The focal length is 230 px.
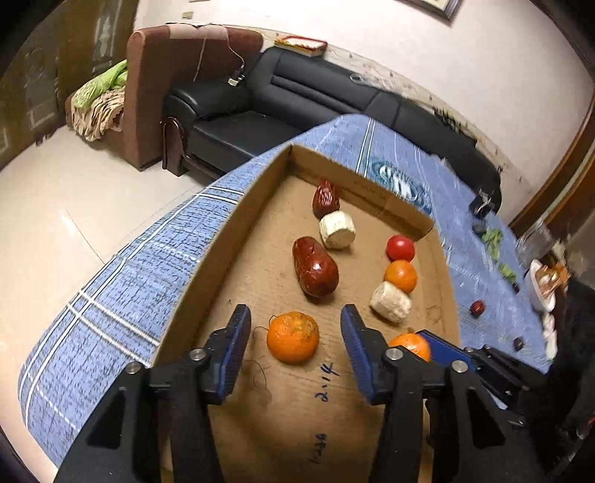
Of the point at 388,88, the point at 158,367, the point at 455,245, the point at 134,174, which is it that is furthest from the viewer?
the point at 134,174

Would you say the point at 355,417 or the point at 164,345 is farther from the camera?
the point at 355,417

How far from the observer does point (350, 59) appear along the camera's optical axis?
43.03 inches

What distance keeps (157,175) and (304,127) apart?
0.97 meters

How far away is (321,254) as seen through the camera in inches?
6.16

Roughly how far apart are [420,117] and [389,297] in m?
1.33

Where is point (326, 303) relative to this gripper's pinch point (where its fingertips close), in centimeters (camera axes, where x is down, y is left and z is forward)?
(0.6, -2.3, 3.8)

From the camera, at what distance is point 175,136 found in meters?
1.06

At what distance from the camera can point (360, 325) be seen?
97 mm

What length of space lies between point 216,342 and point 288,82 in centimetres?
150.2

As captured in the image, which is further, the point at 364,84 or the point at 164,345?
the point at 364,84

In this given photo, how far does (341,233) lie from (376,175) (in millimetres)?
224

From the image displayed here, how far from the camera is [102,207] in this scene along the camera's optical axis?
0.94m

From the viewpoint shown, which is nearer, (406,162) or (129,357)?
(129,357)

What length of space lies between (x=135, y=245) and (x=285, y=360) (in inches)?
5.47

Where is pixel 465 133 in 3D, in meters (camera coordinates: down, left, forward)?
(-0.755, -1.094, 1.031)

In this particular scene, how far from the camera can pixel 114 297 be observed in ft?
0.38

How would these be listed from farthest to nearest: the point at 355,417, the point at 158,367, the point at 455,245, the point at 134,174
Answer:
the point at 134,174, the point at 455,245, the point at 355,417, the point at 158,367

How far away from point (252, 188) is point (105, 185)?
1.50 metres

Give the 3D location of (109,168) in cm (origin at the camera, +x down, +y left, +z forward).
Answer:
(-56.4, 128.5, 110.9)

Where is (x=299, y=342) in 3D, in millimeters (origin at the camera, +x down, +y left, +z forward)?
(51, -2, 120)

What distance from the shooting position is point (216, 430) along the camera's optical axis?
0.308 ft

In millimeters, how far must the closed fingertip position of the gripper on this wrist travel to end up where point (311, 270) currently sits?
31

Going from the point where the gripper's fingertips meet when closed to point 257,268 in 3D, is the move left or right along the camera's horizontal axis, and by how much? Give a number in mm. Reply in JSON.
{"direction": "left", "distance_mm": 28}

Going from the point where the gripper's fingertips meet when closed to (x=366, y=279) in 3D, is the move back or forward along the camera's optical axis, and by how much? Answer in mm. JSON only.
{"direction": "forward", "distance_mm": 67}

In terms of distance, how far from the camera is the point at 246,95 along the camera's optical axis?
116.7cm

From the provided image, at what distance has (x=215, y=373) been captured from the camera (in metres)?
0.07
